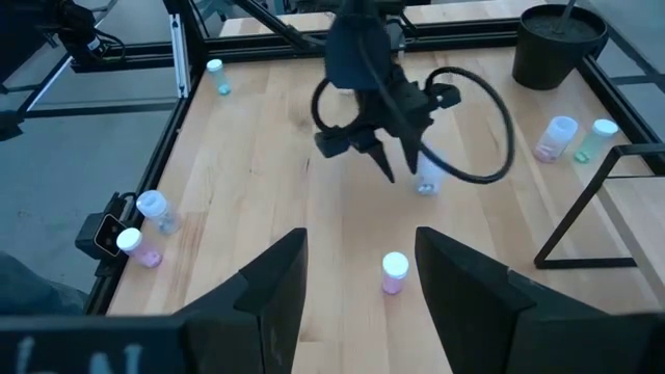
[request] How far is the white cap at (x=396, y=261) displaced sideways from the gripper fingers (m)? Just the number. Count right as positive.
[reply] 0.055
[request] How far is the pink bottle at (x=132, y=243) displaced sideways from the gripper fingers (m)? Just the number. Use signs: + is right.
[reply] -0.243
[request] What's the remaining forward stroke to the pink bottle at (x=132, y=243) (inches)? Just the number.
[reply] 9.4
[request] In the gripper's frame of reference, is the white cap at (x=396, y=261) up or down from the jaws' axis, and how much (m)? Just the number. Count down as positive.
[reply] 0.140
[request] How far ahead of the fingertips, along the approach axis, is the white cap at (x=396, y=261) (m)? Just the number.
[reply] 0.199
